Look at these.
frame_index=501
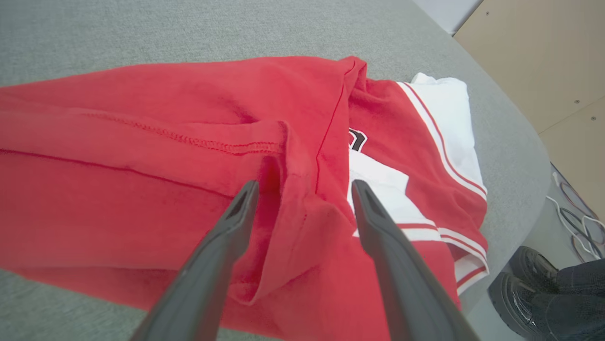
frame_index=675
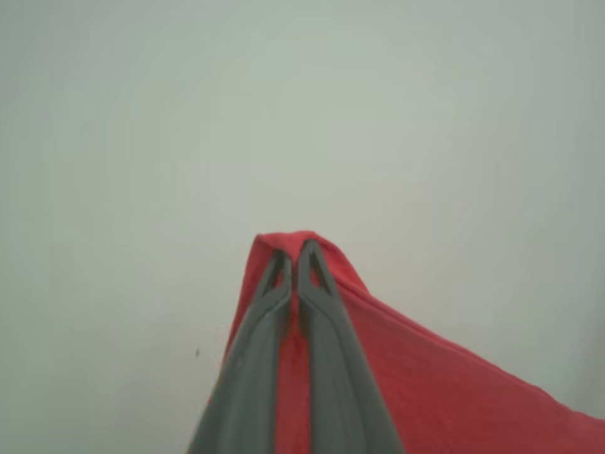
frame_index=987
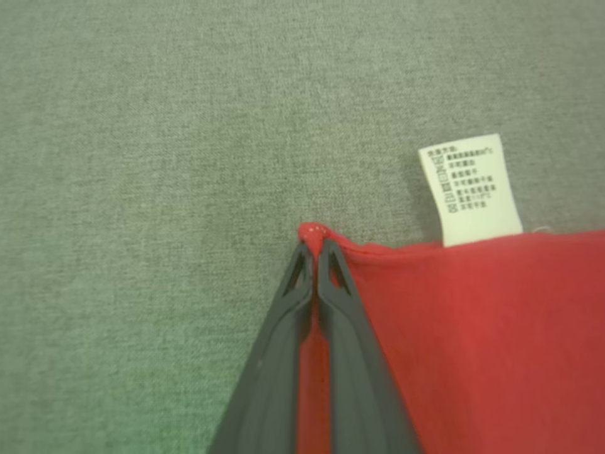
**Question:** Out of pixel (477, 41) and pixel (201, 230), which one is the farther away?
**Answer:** pixel (477, 41)

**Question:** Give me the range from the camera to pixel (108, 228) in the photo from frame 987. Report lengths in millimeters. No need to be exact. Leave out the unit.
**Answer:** 105

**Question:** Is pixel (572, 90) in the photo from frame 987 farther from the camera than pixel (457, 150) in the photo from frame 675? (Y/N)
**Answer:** N

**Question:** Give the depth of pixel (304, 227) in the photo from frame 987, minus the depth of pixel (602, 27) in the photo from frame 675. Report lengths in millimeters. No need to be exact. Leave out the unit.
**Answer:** -432

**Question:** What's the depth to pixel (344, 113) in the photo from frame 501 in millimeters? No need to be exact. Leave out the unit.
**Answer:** 179

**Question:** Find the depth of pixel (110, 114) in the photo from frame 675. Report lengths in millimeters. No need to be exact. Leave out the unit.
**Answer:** 283

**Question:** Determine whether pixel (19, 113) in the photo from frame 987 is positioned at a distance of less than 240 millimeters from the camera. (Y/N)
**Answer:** Y

